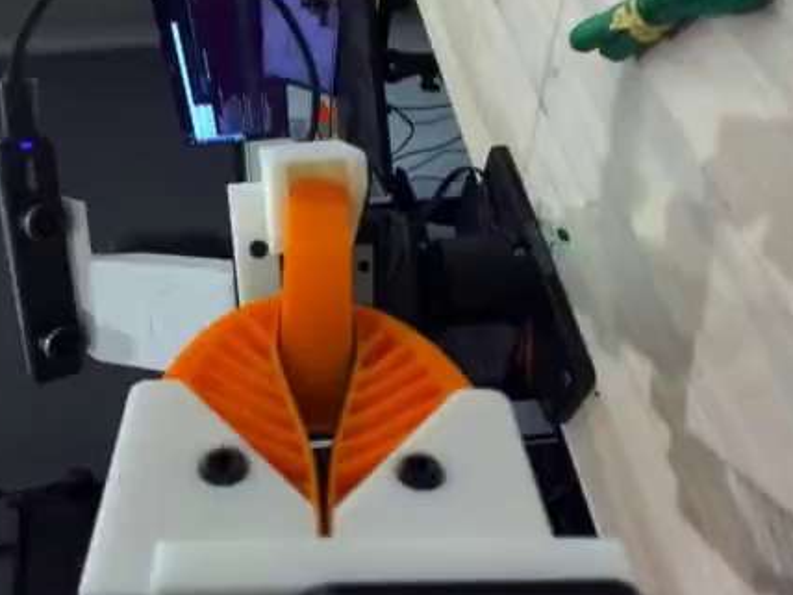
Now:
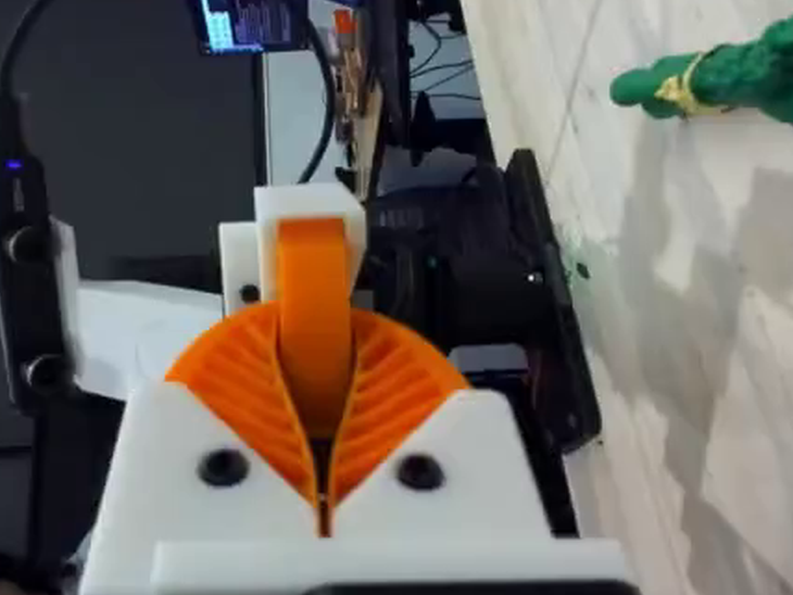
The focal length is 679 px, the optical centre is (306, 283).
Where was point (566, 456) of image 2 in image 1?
[565, 425]
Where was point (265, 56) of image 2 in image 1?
[248, 145]
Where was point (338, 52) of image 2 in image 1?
[317, 136]
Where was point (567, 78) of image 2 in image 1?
[533, 71]
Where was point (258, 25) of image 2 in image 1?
[240, 115]
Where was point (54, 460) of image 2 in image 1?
[40, 549]
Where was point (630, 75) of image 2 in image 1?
[586, 22]
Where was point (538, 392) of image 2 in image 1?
[533, 366]
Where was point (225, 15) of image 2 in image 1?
[208, 107]
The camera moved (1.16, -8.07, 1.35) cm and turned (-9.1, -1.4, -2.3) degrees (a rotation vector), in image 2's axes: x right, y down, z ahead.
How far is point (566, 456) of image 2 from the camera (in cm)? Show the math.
Same point in image 1: (565, 425)
Lens distortion: small
Without the rotation = (565, 425) rotated by (9.1, 1.4, 2.3) degrees = (575, 326)
Parallax in y = 326 − 456 = -130 px
Pixels from centre = 326 − 283 = 43 px
Depth = (focal length × move down − pixels from centre × move ahead) / parallax = (679 × (-8.07) − 43 × 1.35) / (-130) = (-5479.53 − 58.05) / (-130) = -5537.58 / (-130) = 42.6 cm
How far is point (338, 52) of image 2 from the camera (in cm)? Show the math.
Same point in image 1: (317, 136)
Lens distortion: small
Without the rotation = (317, 136) rotated by (9.1, 1.4, 2.3) degrees = (343, 19)
Parallax in y = 19 − 52 = -33 px
Pixels from centre = 19 − 283 = -264 px
Depth = (focal length × move down − pixels from centre × move ahead) / parallax = (679 × (-8.07) − (-264) × 1.35) / (-33) = (-5479.53 − (-356.4)) / (-33) = -5123.13 / (-33) = 155.2 cm
